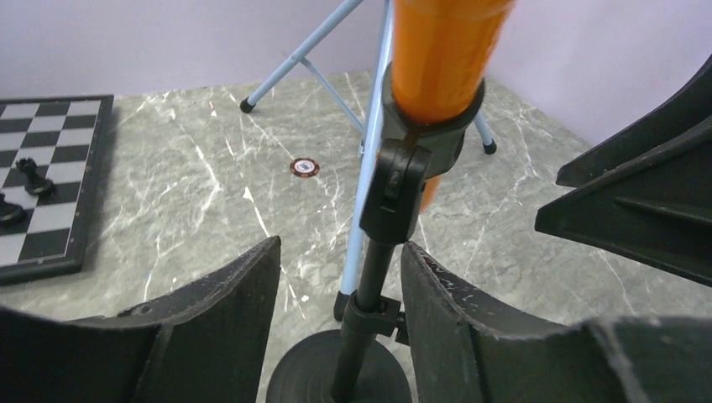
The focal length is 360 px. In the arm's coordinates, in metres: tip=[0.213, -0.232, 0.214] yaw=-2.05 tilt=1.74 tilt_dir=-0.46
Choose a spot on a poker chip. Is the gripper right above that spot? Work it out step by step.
Poker chip: at (302, 167)
Spot straight below the gripper: below the image
Offset right in the image ≈ -0.038 m
Offset up in the image ≈ 0.305 m
Image right, in the arm's axes = (cos(yaw), sin(yaw)) = (cos(-2.05), sin(-2.05)) = (-0.461, -0.887)
Image up, in the arm's axes = (-sin(yaw), cos(yaw)) = (0.887, -0.461)
Move = offset right × image right + offset up × image up = -0.038 × (-0.461, -0.887) + 0.305 × (0.887, -0.461) = (0.288, -0.107) m
Target = tip + move = (0.213, -0.232) + (0.288, -0.107) = (0.501, -0.339) m
Distance to move = √(0.288² + (-0.107)²) = 0.307 m
Lined up (within 0.02 m)? 0.307 ≥ 0.02, so no
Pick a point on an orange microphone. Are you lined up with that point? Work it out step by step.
Orange microphone: at (446, 33)
Spot straight below the gripper: below the image
Offset right in the image ≈ 0.019 m
Offset up in the image ≈ 0.007 m
Image right, in the arm's axes = (cos(yaw), sin(yaw)) = (cos(-2.05), sin(-2.05)) = (-0.461, -0.887)
Image up, in the arm's axes = (-sin(yaw), cos(yaw)) = (0.887, -0.461)
Move = offset right × image right + offset up × image up = 0.019 × (-0.461, -0.887) + 0.007 × (0.887, -0.461) = (-0.003, -0.020) m
Target = tip + move = (0.213, -0.232) + (-0.003, -0.020) = (0.210, -0.252) m
Distance to move = √((-0.003)² + (-0.020)²) = 0.02022 m
Lined up (within 0.02 m)? 0.02022 ≥ 0.02, so no
